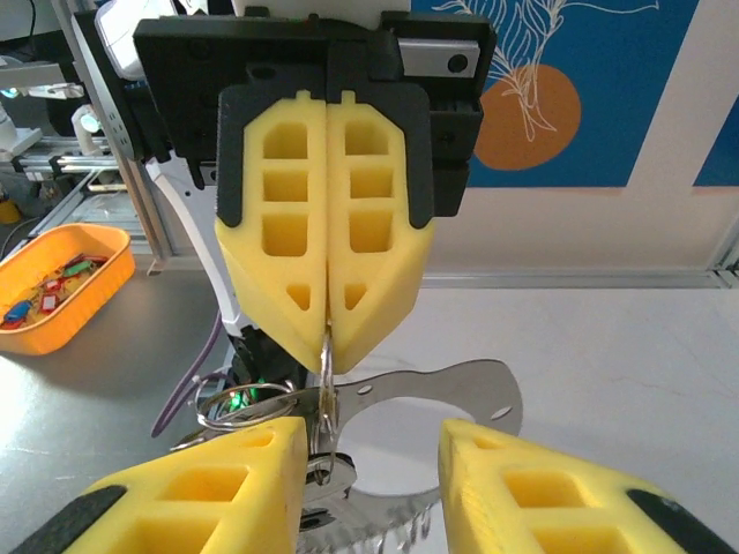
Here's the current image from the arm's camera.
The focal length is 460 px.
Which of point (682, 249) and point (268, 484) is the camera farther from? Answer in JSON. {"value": "point (682, 249)"}
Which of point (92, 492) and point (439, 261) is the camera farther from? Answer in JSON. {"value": "point (439, 261)"}
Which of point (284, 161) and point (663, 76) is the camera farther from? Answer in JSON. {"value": "point (663, 76)"}
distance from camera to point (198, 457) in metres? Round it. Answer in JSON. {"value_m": 0.07}
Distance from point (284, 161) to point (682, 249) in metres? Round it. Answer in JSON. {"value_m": 0.93}
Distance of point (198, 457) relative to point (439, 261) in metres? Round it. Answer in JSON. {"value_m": 0.79}
